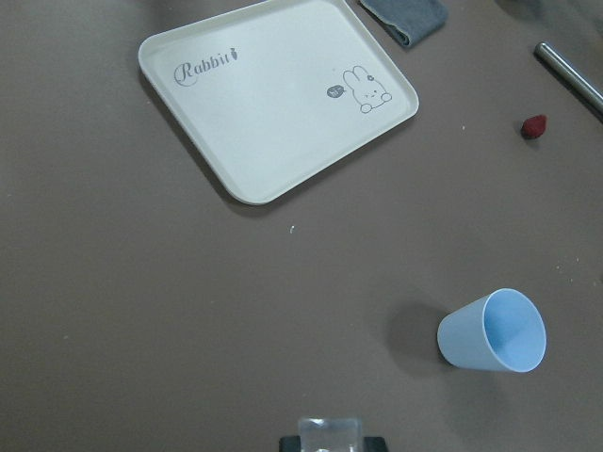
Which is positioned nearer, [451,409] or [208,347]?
[208,347]

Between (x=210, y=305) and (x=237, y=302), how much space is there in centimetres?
2.6

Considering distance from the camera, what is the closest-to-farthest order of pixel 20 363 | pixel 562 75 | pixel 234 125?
pixel 20 363, pixel 234 125, pixel 562 75

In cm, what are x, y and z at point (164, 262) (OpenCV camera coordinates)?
(-12.6, 3.1, 40.0)

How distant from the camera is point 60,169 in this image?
39.7cm

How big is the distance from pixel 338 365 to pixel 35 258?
28.5 cm

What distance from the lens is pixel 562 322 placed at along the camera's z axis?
0.549 m

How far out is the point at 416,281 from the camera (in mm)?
493

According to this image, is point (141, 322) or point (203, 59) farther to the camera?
point (203, 59)

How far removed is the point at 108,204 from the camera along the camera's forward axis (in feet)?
1.315

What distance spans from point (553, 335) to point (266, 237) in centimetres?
37.7

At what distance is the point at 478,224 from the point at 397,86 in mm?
213

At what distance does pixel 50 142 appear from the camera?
0.402 meters

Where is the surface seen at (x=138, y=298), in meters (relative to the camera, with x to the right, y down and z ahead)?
(-0.142, 0.061, 0.382)

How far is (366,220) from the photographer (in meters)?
0.499

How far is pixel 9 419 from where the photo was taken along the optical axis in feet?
1.047

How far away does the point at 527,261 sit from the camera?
56.5cm

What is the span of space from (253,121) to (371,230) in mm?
180

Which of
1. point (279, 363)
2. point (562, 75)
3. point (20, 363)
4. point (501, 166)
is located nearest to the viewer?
point (20, 363)

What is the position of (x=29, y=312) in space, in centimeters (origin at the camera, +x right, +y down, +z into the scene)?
(-21.7, 6.7, 34.8)

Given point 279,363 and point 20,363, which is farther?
point 279,363

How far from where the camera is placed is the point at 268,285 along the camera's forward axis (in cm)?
42.8

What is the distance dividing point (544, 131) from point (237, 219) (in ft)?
1.606
